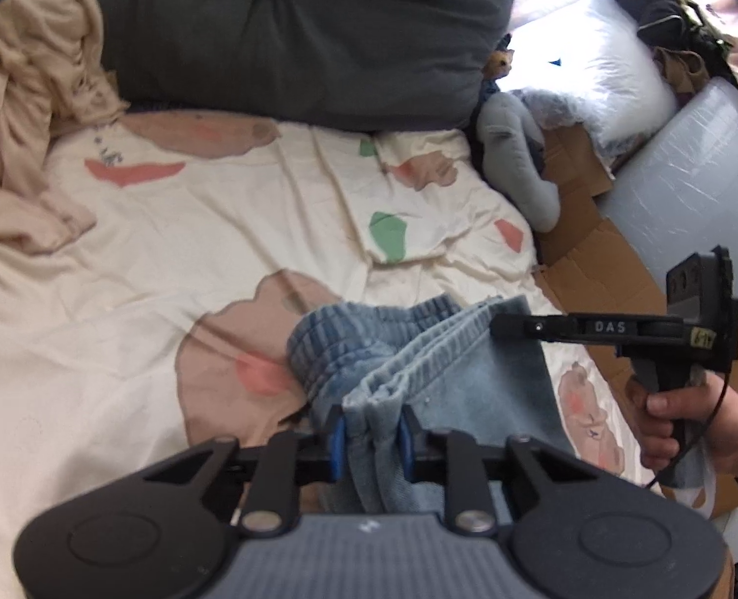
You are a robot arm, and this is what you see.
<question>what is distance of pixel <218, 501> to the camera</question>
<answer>It's about 6.9 centimeters away.</answer>
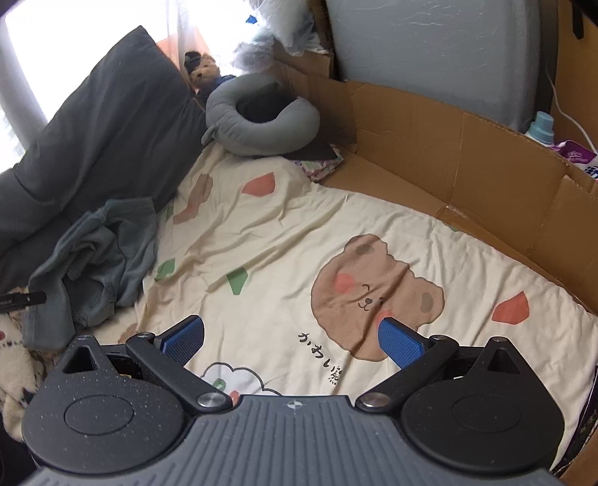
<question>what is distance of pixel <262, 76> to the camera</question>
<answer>It's about 62.8 centimeters away.</answer>
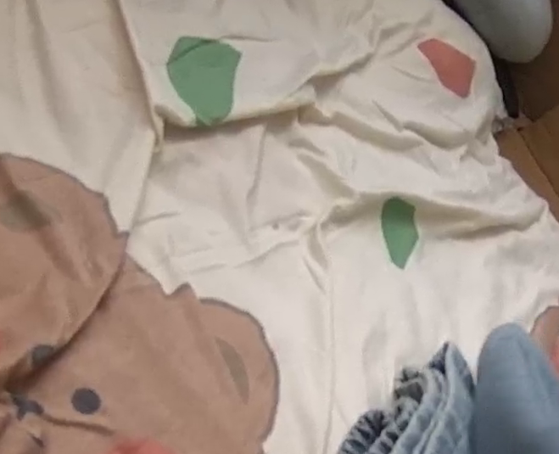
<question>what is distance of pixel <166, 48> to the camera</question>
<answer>It's about 37.5 centimeters away.</answer>
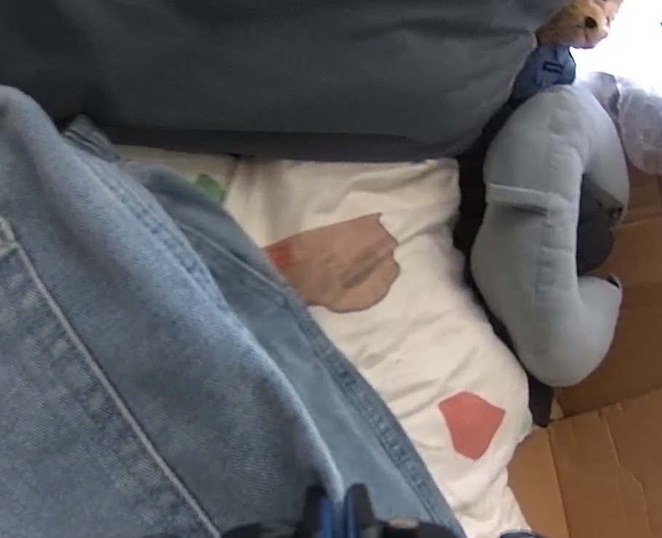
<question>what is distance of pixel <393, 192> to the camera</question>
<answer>It's about 41.2 centimeters away.</answer>
